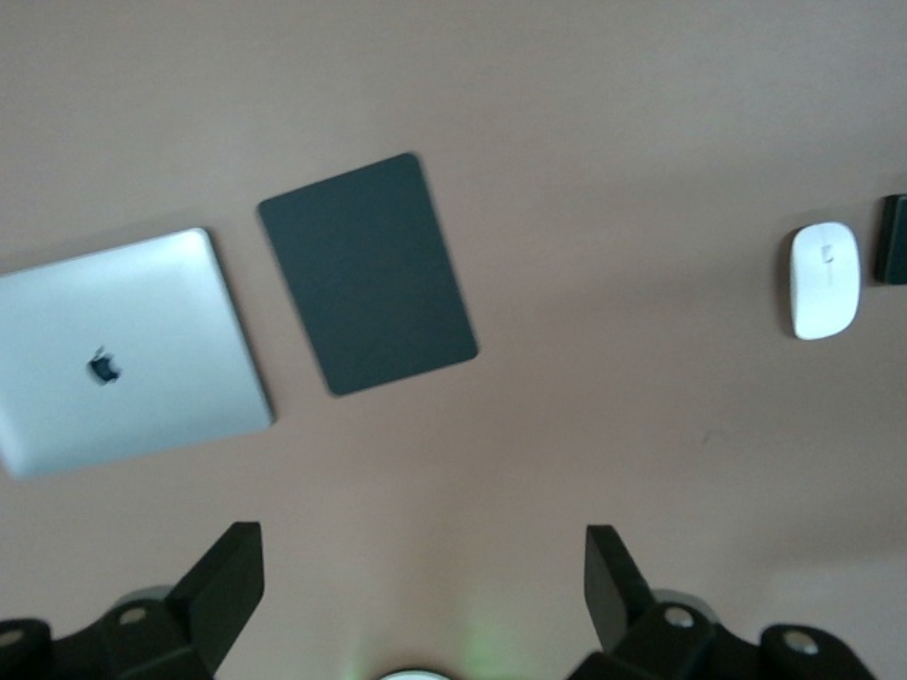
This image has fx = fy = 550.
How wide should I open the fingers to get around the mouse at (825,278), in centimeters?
6.4

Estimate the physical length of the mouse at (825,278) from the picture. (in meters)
0.111

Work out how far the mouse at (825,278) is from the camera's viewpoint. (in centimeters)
51.1

